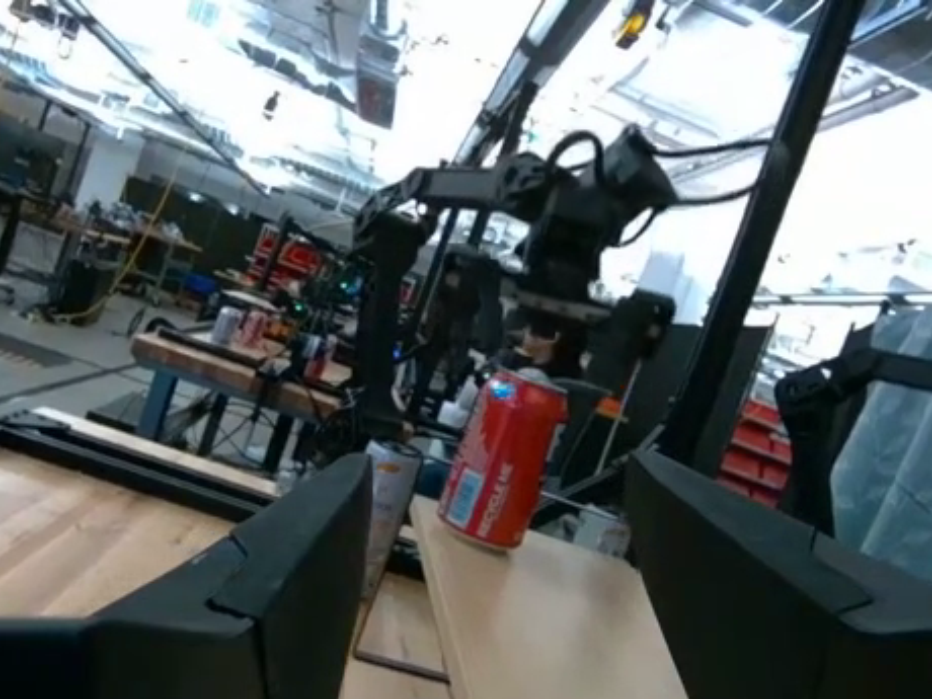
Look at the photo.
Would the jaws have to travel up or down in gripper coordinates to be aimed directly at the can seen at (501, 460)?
Down.

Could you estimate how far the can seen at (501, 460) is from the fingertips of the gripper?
34.8 centimeters.

